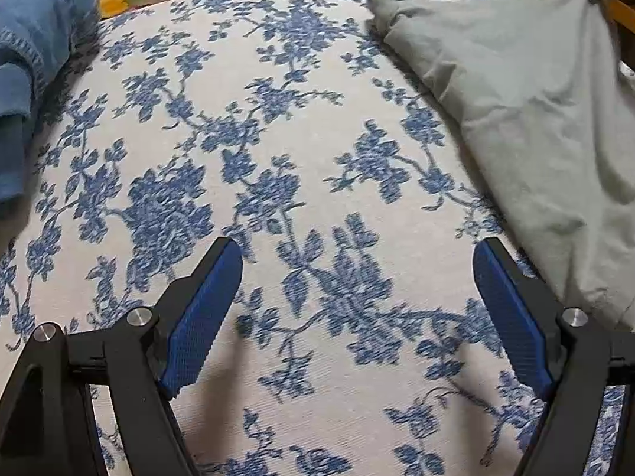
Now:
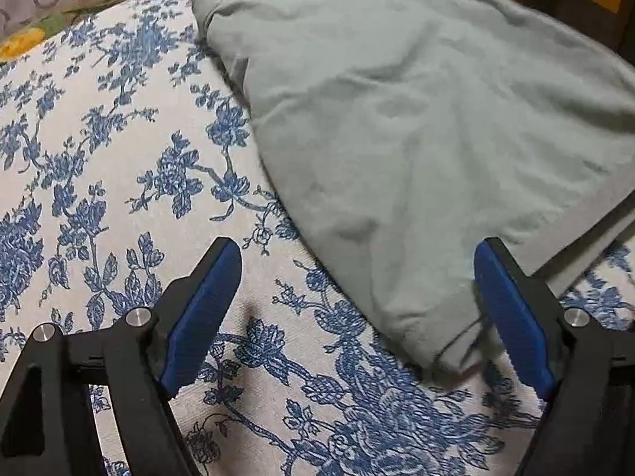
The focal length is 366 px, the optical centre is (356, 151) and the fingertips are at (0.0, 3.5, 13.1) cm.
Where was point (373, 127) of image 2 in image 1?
[559, 145]
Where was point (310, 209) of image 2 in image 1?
[521, 207]
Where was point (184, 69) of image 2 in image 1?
[360, 61]
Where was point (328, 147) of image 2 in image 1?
[531, 157]
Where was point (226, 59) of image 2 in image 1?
[420, 61]
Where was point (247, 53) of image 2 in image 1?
[451, 60]
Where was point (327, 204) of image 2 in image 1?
[534, 204]
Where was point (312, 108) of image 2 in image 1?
[517, 121]
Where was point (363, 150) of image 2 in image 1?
[554, 164]
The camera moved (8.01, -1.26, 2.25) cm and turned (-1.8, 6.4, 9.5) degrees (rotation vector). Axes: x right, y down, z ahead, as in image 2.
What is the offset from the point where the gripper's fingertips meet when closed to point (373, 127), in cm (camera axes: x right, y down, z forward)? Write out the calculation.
Match in image 1: (559, 145)
Lens distortion: too large to triangulate
Estimated depth ≈ 17.2 cm
Right of the camera = (x - centre x) × depth / focal length = (373 - 356) × 17.2 / 366 = 0.8 cm
Down from the camera = (y - centre y) × depth / focal length = (127 - 151) × 17.2 / 366 = -1.1 cm
Offset = (right, down, depth) - fingertips = (0.8, -1.1, 17.2) - (0.0, 3.5, 13.1) = (0.8, -4.6, 4.1) cm
Would closing now pinch that exact spot? no
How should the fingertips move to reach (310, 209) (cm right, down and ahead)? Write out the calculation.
Match in image 1: (521, 207)
Lens distortion: too large to triangulate
Estimated depth ≈ 14.6 cm
Right of the camera = (x - centre x) × depth / focal length = (310 - 356) × 14.6 / 366 = -1.8 cm
Down from the camera = (y - centre y) × depth / focal length = (209 - 151) × 14.6 / 366 = 2.3 cm
Offset = (right, down, depth) - fingertips = (-1.8, 2.3, 14.6) - (0.0, 3.5, 13.1) = (-1.8, -1.2, 1.5) cm
Would closing now pinch that exact spot? no
